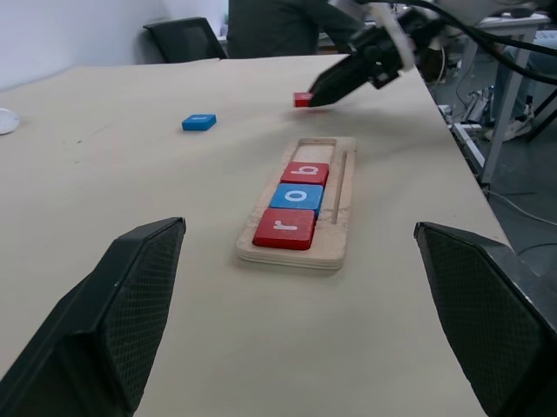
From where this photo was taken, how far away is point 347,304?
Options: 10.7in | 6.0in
6.0in

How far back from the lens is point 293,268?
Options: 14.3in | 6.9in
6.9in

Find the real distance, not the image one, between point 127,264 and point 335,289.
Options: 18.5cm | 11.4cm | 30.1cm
11.4cm

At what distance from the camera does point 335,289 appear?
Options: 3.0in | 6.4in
6.4in

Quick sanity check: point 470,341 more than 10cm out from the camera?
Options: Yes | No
No

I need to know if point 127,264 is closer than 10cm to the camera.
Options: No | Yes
Yes

